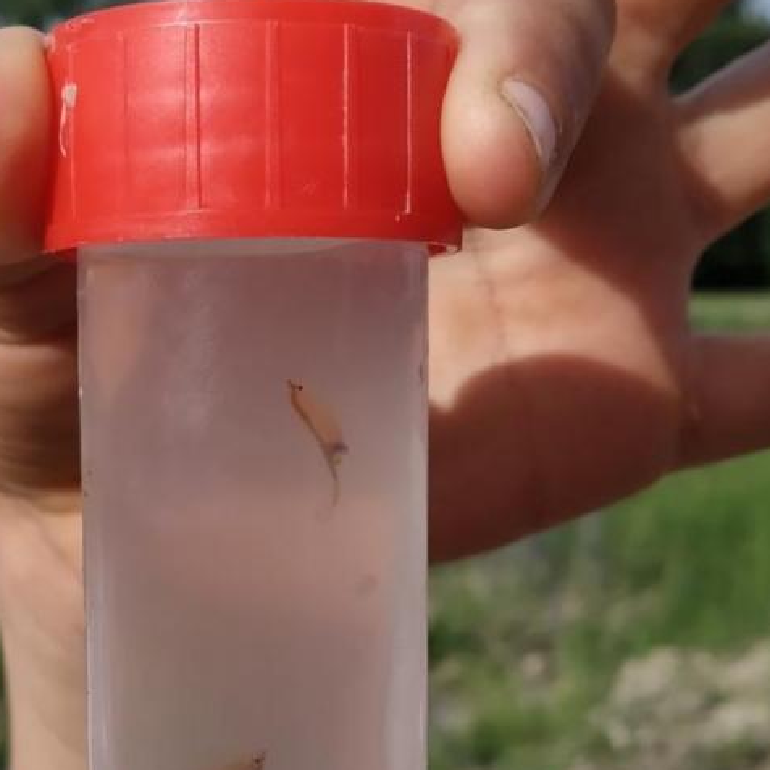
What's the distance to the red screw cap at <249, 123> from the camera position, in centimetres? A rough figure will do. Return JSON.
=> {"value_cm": 20}
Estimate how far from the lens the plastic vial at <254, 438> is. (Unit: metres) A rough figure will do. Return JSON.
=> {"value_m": 0.21}
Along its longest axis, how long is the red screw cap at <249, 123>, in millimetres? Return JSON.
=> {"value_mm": 30}
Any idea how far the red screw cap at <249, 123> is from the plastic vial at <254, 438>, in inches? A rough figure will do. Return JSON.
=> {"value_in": 1}
